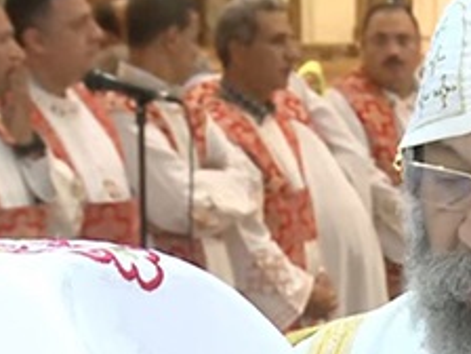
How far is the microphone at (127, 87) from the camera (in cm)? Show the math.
Edges: (84, 77), (180, 102)
True span across the line of sight ≈ 26.6 cm
Span in the image = √((180 - 84)² + (102 - 77)²) = 99 px
Focal length ≈ 2460 px
Distance from the camera = focal length × true span / span in the image = 2460 × 26.6 / 99 = 661.0 cm
